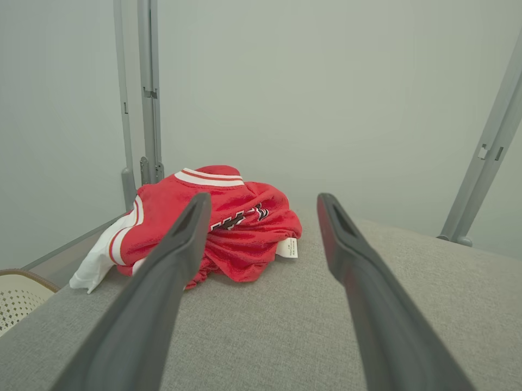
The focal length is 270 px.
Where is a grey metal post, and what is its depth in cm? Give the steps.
Location: (514, 90)
Edge pixels: (489, 114), (518, 125)
Size in pixels = √((518 − 489)² + (125 − 114)²) = 31 px
Physical size ≈ 7.2 cm
Depth = focal length × physical size / size in pixels = 270 × 7.2 / 31 = 62.7 cm
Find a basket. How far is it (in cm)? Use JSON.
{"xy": [4, 288], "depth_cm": 51.3}
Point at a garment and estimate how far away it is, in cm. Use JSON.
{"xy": [255, 229], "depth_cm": 33.2}
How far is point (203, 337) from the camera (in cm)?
25.4
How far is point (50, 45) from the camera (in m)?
0.57
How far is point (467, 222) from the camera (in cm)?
70.9
